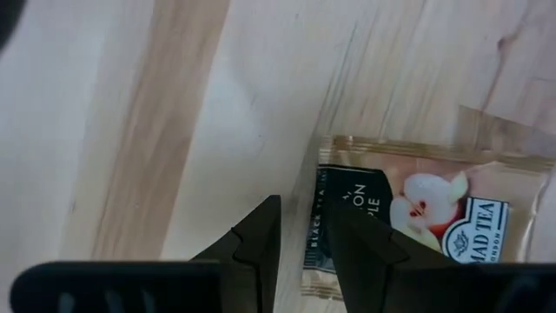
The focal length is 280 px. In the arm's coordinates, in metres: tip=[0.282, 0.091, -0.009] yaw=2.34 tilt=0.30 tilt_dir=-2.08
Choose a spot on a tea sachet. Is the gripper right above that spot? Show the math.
Tea sachet: at (408, 221)
Going straight down, the gripper lands at: (305, 208)
Error right in the image ~ 0.037 m
Error up in the image ~ -0.002 m
Image right, in the arm's axes = (cos(yaw), sin(yaw)) = (cos(2.34), sin(2.34)) = (-0.696, 0.718)
Image up, in the arm's axes = (-sin(yaw), cos(yaw)) = (-0.718, -0.696)
Move = error right * image right + error up * image up = 0.037 * (-0.696, 0.718) + (-0.002) * (-0.718, -0.696) = (-0.024, 0.028) m
New position = tip + move = (0.282, 0.091) + (-0.024, 0.028) = (0.258, 0.119) m
Length of the move = sqrt((-0.024)**2 + 0.028**2) = 0.037 m
Lined up (within 0.02 m)? 0.037 >= 0.02, so no
